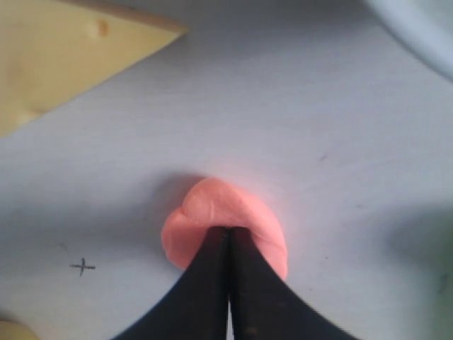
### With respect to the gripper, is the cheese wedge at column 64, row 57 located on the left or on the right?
left

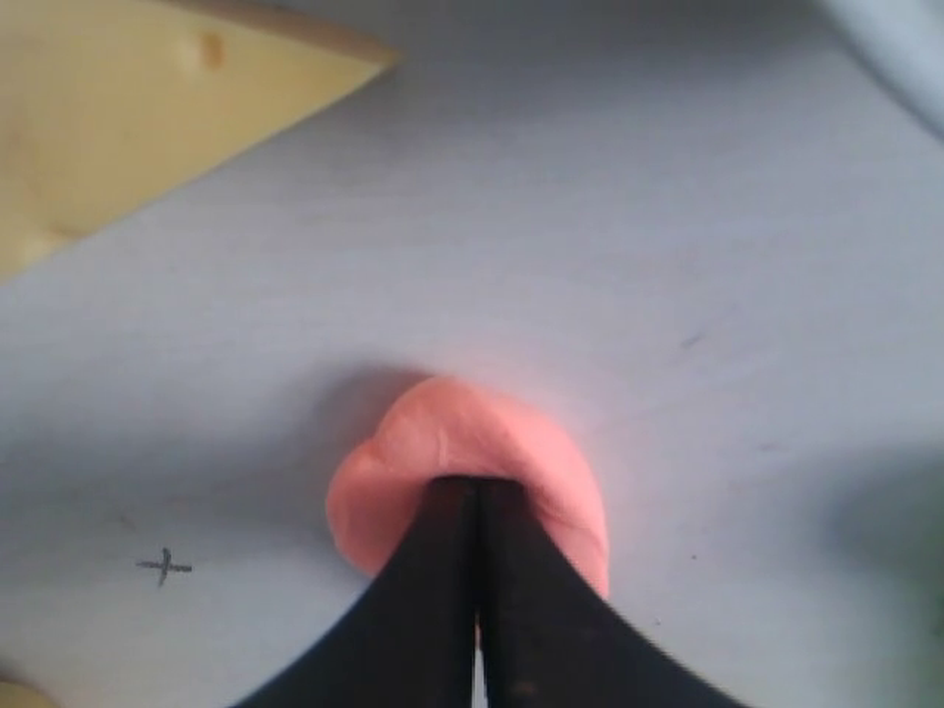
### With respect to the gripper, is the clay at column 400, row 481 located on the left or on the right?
left

